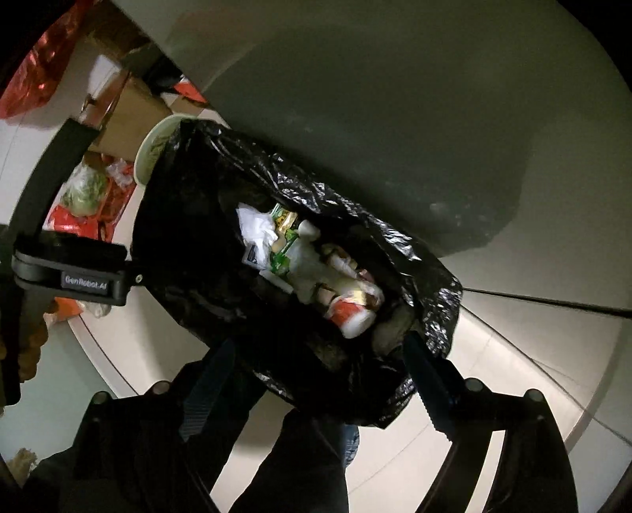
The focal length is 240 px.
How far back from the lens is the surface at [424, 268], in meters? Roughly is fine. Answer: Roughly 0.21 m.
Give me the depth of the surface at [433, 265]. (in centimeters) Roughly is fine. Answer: Roughly 21 cm.
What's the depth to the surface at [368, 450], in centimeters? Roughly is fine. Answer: Roughly 55 cm.
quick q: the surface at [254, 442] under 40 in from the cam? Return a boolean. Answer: True
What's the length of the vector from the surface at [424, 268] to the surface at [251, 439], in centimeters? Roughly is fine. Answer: Roughly 66 cm.
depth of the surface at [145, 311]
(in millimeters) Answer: Roughly 586 mm.
